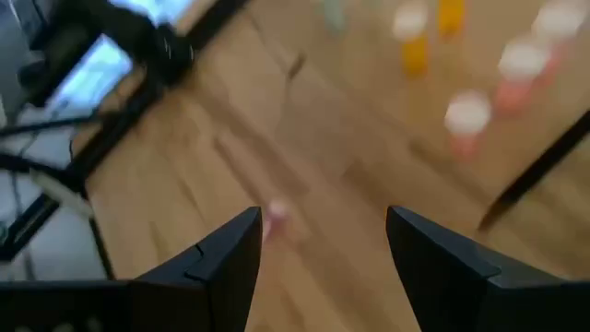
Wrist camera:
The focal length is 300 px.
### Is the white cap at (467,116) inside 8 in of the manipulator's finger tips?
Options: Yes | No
No

